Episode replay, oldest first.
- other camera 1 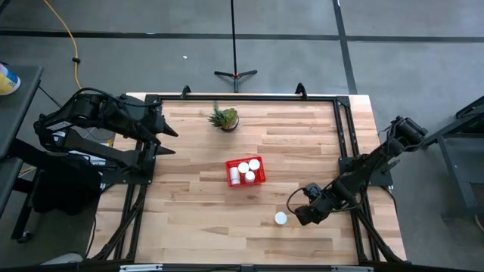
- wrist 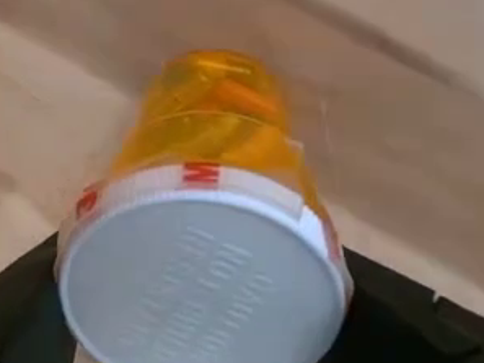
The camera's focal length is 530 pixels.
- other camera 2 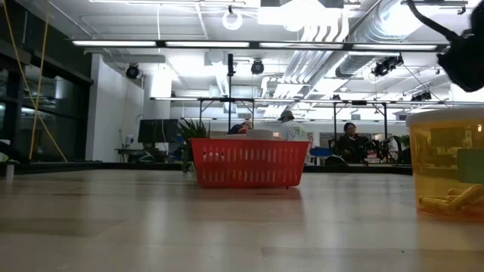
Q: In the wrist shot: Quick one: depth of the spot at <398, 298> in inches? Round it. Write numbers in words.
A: Three inches.
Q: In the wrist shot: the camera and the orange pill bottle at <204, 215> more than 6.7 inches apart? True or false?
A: False.
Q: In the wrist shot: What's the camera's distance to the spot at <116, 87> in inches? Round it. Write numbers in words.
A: Six inches.
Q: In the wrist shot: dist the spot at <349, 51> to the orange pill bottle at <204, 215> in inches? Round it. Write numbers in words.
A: Three inches.
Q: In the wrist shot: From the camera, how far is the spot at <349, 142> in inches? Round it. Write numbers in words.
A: Six inches.
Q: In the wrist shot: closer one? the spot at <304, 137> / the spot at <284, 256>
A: The spot at <284, 256>.
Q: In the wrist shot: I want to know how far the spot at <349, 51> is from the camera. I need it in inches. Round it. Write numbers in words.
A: Five inches.
